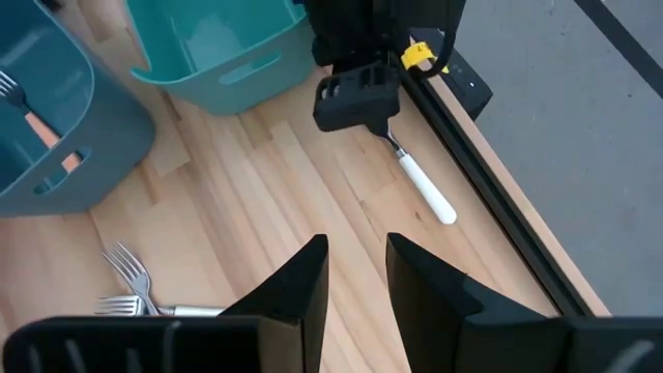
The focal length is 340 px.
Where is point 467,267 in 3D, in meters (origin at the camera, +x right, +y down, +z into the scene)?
(0.141, 0.081, 0.339)

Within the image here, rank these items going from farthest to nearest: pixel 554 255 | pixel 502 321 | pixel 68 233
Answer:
pixel 68 233 → pixel 554 255 → pixel 502 321

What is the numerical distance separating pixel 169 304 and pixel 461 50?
128.8 centimetres

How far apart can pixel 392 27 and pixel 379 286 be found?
0.241 metres

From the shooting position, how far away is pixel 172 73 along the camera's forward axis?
361 mm

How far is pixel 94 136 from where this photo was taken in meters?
0.302

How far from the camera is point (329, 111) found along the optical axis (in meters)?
0.216

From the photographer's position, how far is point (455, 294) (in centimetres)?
6.6

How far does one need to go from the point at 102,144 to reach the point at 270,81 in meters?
0.173

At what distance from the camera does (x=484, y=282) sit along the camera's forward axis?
0.335 m

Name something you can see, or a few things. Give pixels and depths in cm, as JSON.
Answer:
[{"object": "fork", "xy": [425, 192], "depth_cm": 35.1}]

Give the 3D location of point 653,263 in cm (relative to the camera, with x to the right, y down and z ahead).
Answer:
(104.3, 24.5, 107.1)

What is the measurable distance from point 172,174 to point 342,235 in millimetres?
210

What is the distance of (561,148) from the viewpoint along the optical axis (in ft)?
3.802

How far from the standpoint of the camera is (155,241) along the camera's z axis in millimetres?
377

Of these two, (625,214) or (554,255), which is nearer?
(554,255)

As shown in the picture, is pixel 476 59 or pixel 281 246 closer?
pixel 281 246

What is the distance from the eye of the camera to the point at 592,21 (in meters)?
1.227
